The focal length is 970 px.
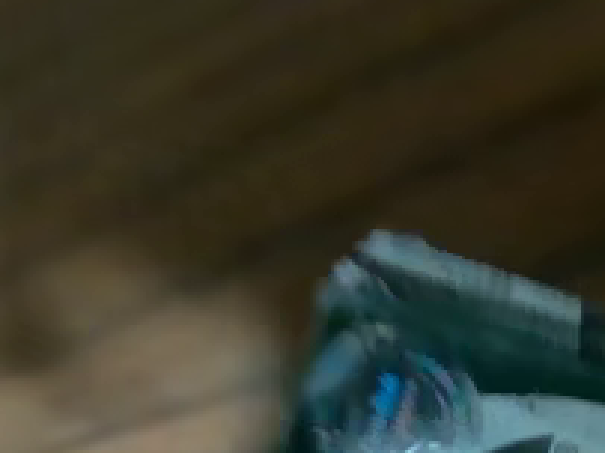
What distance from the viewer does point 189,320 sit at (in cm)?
12.5

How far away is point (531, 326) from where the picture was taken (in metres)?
0.095

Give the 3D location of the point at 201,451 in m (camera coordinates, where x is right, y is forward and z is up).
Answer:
(-0.013, 0.128, -0.029)

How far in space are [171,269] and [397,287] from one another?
0.119 feet

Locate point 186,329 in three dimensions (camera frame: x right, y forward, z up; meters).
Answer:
(-0.014, 0.125, -0.013)

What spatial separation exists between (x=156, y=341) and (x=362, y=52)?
0.148 feet

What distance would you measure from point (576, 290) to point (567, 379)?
0.071 ft

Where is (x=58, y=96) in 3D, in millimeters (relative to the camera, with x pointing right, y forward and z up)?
(-29, 125, 15)

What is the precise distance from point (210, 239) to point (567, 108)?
4.6 cm

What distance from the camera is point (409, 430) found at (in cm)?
9.3

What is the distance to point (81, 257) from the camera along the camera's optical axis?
128 mm

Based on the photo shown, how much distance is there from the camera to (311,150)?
0.382 feet

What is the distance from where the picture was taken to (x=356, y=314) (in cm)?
9.7

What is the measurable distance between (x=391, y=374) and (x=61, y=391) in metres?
0.056

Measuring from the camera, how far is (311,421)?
0.097 metres

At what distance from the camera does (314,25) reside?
0.372ft

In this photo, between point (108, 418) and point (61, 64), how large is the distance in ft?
0.149

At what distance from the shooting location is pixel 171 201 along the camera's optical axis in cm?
12.3
